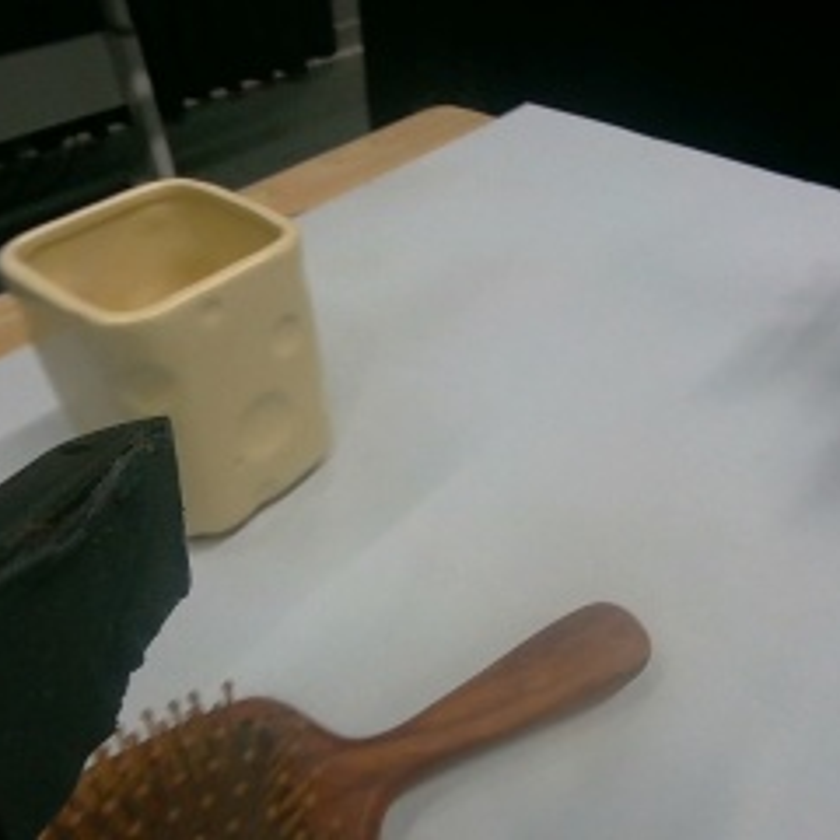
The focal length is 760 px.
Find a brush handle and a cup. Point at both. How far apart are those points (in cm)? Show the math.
Brush handle: at (582, 656), depth ≈ 25.2 cm
Cup: at (204, 348), depth ≈ 25.1 cm
Gap across the image ≈ 16.1 cm
Depth gap = 25.2 - 25.1 = 0.1 cm
Total distance = √(gap across the image² + depth gap²) = √(16.1² + 0.1²) = 16.1 cm
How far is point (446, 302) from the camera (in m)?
0.436
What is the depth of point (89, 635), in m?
0.072
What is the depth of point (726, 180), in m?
0.548
